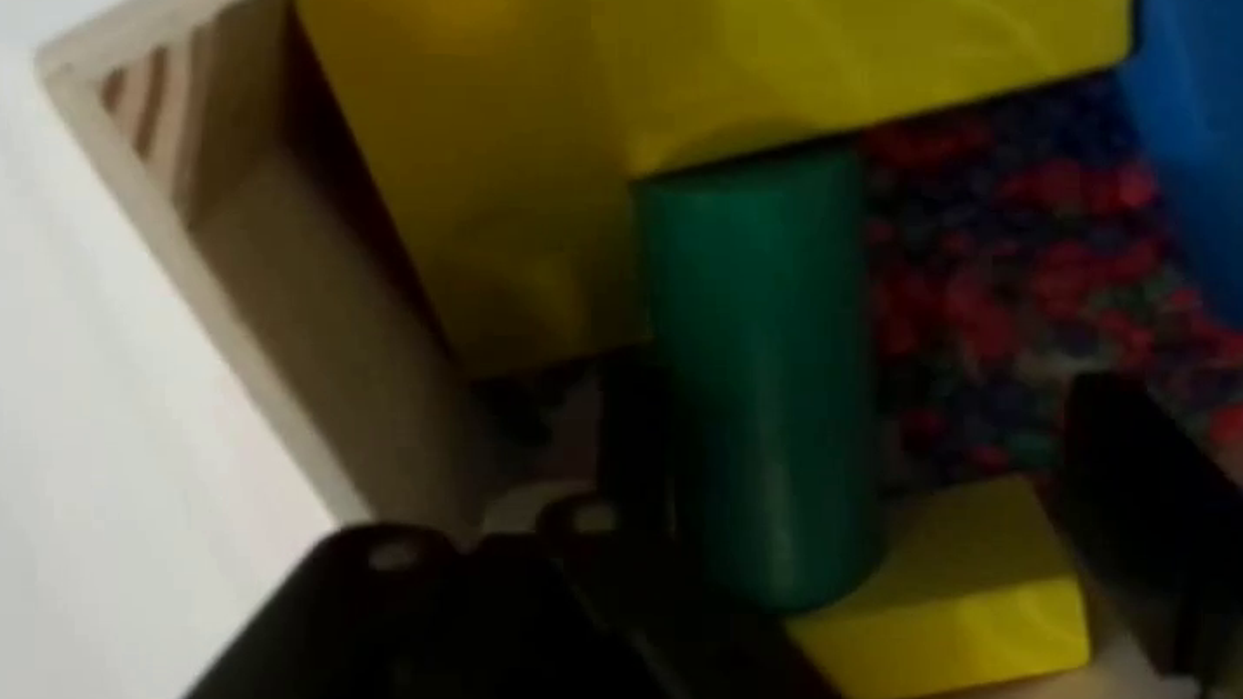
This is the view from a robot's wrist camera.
Teleop here, how wide is the green block so I can set the jaws? 2.6 centimeters.
How far away from the viewer does the green block sit? 15.9 centimeters.
